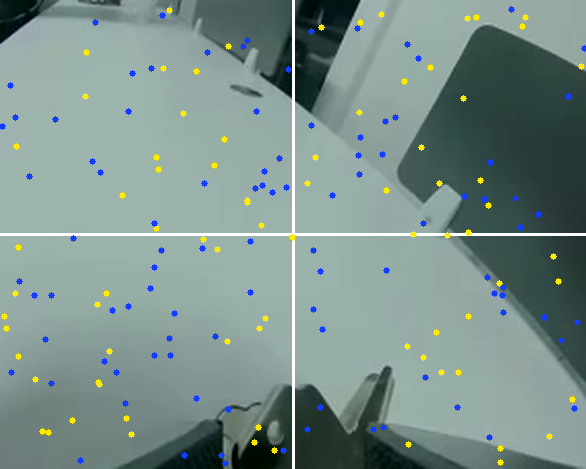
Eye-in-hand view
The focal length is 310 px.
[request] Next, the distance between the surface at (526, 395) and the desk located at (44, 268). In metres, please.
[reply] Roughly 0.382 m.
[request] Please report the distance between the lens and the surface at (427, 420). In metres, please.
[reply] Roughly 0.171 m.
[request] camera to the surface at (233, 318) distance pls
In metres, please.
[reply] Roughly 0.186 m.
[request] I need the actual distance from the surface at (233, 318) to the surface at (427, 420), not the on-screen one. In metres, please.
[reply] Roughly 0.141 m.
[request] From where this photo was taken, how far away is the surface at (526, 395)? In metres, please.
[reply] Roughly 0.216 m.
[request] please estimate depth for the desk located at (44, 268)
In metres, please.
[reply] Roughly 0.162 m.
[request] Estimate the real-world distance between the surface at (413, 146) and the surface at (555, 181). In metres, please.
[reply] Roughly 0.188 m.
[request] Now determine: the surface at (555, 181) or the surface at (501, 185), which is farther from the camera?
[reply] The surface at (501, 185).
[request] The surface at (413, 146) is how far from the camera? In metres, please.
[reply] Roughly 0.409 m.
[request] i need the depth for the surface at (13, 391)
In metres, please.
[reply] Roughly 0.106 m.
